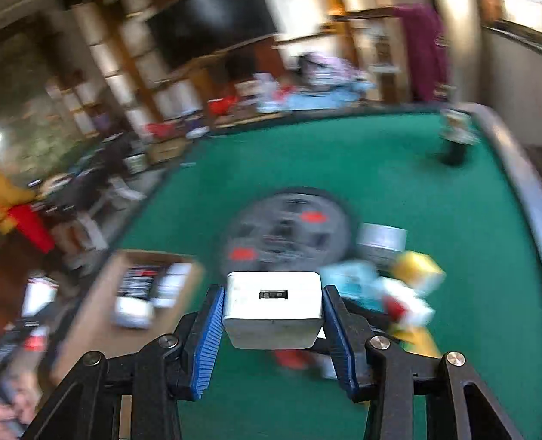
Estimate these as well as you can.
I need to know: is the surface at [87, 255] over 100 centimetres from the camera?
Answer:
Yep.
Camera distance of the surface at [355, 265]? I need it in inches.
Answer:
12.2 inches.
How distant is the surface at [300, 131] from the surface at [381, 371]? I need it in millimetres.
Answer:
659 millimetres.
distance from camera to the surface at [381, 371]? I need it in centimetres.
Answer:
6.0 centimetres.
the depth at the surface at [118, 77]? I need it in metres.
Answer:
2.413 metres.
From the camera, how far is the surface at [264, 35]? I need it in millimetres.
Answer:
1802 millimetres.
